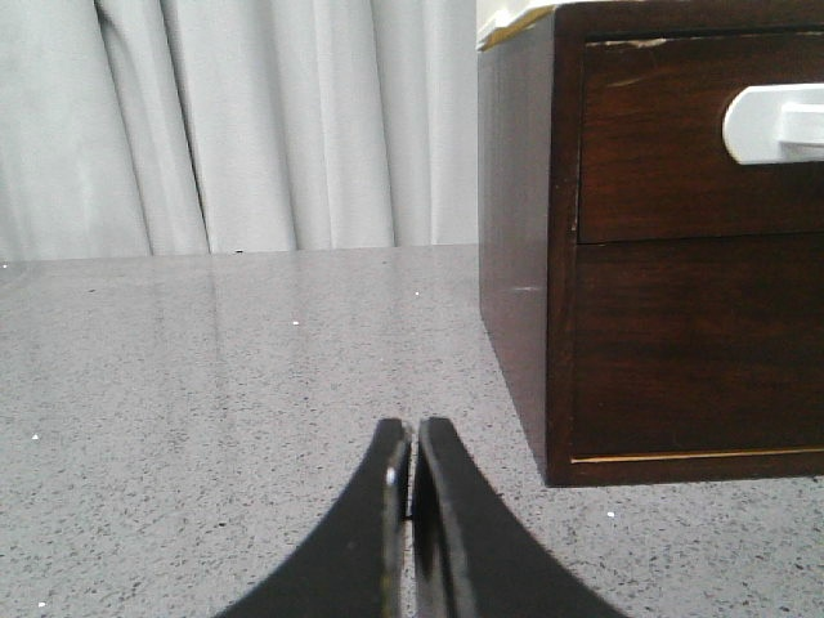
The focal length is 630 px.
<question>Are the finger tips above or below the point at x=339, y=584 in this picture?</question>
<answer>above</answer>
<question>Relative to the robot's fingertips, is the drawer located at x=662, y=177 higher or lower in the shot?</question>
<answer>higher</answer>
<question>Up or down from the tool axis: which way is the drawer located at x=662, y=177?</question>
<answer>up</answer>
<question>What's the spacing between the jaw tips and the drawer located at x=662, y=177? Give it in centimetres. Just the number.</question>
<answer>19.2</answer>
